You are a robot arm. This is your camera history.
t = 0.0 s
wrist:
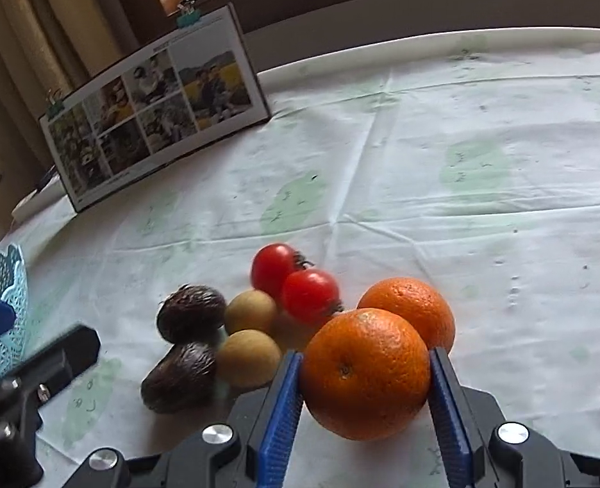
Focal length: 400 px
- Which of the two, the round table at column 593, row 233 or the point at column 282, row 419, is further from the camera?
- the round table at column 593, row 233
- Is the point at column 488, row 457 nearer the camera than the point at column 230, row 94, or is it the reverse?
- the point at column 488, row 457
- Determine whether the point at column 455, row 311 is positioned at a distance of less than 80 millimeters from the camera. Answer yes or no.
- no
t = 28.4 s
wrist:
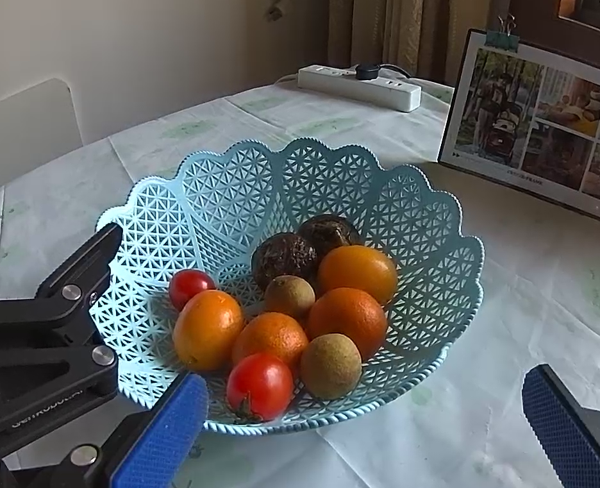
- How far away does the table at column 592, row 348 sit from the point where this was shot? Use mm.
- 192 millimeters
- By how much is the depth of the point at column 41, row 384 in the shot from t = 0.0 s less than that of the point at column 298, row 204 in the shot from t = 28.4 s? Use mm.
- 175 millimeters
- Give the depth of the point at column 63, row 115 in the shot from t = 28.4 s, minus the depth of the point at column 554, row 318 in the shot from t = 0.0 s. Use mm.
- 506 millimeters
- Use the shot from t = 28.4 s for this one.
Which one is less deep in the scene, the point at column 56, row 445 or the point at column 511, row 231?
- the point at column 56, row 445
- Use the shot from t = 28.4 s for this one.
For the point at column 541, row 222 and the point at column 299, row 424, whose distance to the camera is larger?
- the point at column 541, row 222
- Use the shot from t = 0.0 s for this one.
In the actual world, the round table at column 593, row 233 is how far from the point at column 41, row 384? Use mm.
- 250 millimeters
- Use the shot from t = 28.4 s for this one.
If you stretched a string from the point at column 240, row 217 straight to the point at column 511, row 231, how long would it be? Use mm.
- 215 millimeters
